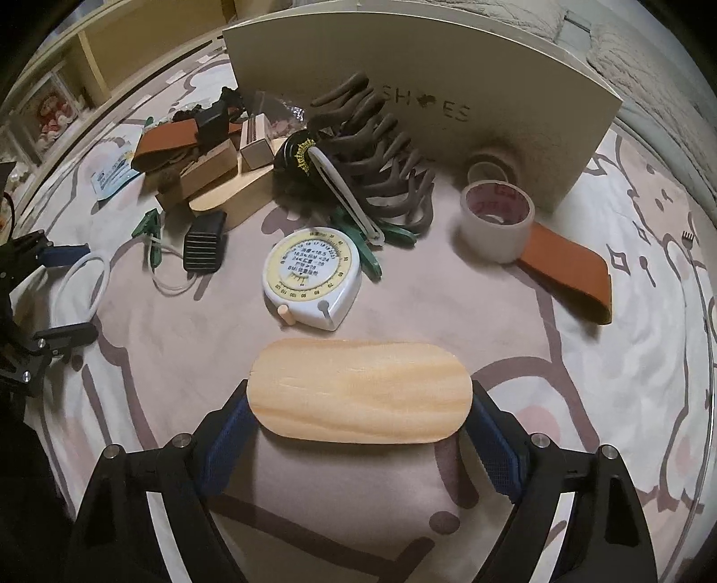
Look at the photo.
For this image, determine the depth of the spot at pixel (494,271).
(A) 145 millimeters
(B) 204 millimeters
(A)
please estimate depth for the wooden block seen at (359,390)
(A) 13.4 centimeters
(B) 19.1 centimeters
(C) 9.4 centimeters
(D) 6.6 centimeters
(C)
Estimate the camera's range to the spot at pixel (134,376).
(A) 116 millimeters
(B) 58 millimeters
(A)
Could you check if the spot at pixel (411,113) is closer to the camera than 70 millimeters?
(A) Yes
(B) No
(B)
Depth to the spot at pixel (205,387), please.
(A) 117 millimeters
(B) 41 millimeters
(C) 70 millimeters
(A)
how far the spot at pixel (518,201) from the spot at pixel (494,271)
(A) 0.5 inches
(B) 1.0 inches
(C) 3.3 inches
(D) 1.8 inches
(D)
